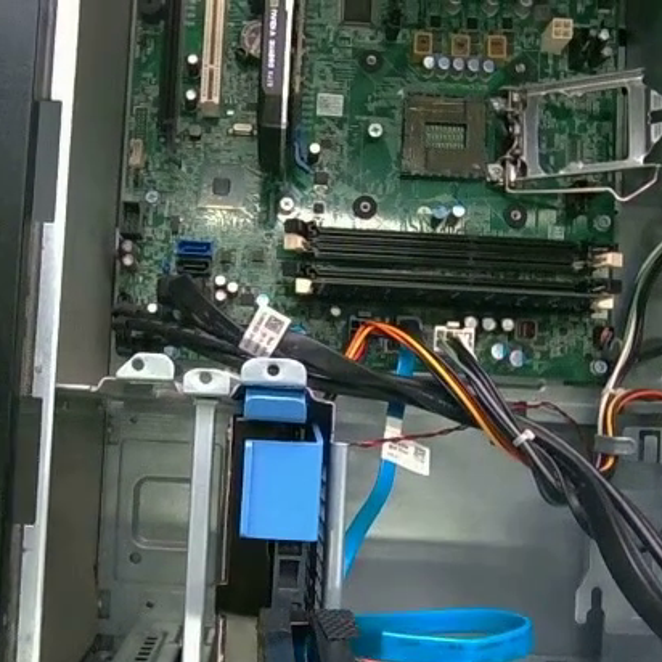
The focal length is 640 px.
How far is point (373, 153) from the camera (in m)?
0.315
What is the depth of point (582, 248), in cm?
30.4
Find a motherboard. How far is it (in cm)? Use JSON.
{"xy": [320, 161], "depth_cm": 31.5}
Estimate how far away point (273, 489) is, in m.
0.169
